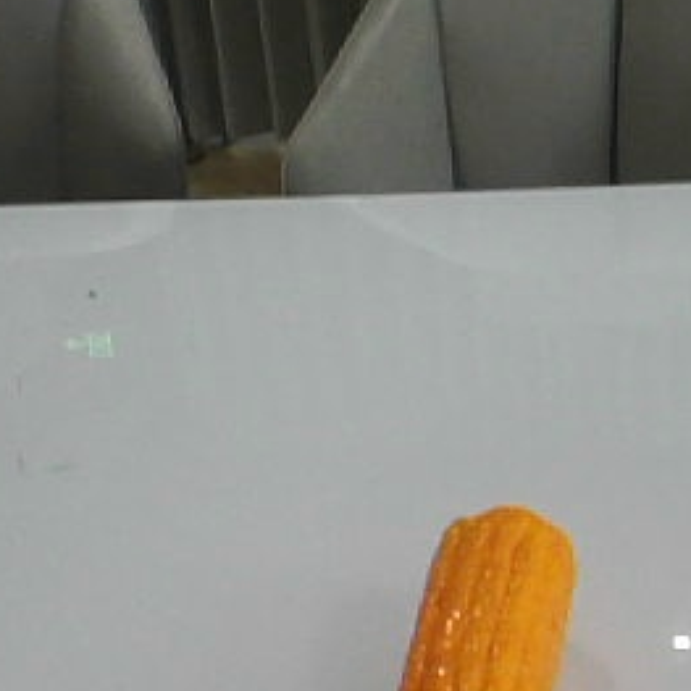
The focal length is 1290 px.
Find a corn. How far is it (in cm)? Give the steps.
Pixel: (487, 639)
Edges: (407, 658), (554, 688)
Apparent span = sqrt((554 - 407)^2 + (688 - 658)^2) = 150 px
True span: about 4.2 cm
Depth = focal length * true span / apparent span = 1290 * 4.2 / 150 = 36.1 cm
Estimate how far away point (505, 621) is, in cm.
36.9
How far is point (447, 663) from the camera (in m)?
0.36
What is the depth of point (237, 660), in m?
0.43
